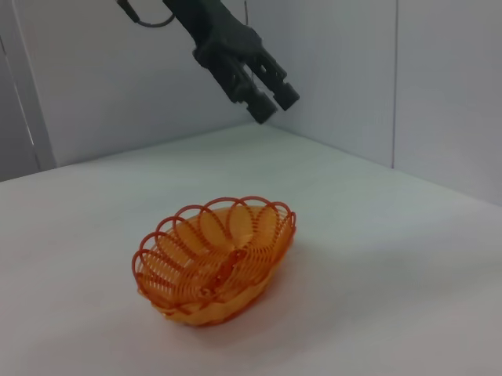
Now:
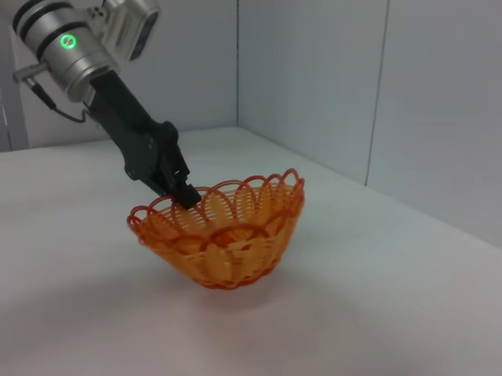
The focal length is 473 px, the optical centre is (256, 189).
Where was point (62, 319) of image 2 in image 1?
[108, 332]
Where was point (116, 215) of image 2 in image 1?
[147, 223]
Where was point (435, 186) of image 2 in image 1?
[464, 160]
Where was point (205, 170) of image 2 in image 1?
[229, 170]
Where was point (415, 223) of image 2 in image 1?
[447, 201]
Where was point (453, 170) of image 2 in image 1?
[481, 143]
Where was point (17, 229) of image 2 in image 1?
[55, 247]
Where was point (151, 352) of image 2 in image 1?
[197, 357]
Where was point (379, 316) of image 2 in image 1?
[420, 300]
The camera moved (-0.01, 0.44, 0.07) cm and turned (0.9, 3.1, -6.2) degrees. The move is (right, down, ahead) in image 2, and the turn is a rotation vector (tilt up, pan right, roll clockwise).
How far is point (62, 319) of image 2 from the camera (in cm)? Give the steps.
Match in image 1: (108, 332)
Lens distortion: small
Corrected for the turn = (108, 332) rotated by (-0.9, -3.1, 6.2) degrees = (63, 324)
Disparity in y = 324 − 319 = 5 px, too small to triangulate
Estimated depth ≈ 38.3 cm
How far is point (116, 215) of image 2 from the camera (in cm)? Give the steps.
Match in image 1: (147, 223)
Lens distortion: small
Corrected for the turn = (147, 223) rotated by (-0.9, -3.1, 6.2) degrees = (116, 217)
Disparity in y = 217 − 215 = 2 px, too small to triangulate
Estimated depth ≈ 57.1 cm
